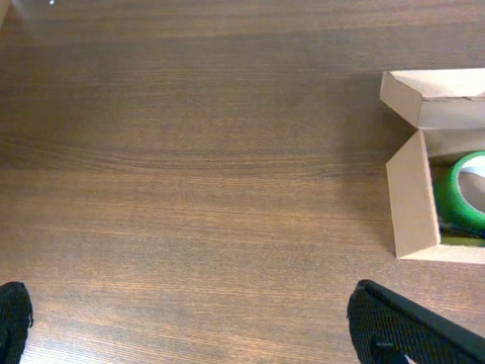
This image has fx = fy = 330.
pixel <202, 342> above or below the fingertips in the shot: Below
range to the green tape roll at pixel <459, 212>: 389 mm
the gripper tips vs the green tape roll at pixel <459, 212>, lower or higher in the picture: Lower
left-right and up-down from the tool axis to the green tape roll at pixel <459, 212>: Right 315 mm, down 131 mm
